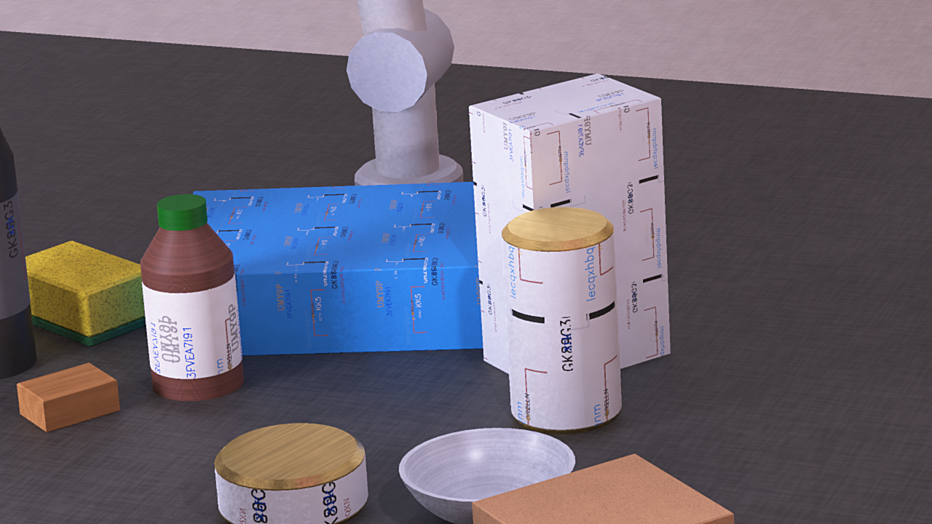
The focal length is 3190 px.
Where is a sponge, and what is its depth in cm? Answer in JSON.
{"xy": [84, 293], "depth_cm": 204.6}
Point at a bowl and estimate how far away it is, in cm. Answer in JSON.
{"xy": [480, 467], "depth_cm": 182.1}
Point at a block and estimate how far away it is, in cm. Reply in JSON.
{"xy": [68, 397], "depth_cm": 193.2}
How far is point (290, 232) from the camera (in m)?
2.073
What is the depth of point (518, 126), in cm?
189.5
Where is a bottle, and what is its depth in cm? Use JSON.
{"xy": [191, 305], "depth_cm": 194.2}
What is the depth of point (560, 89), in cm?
195.8
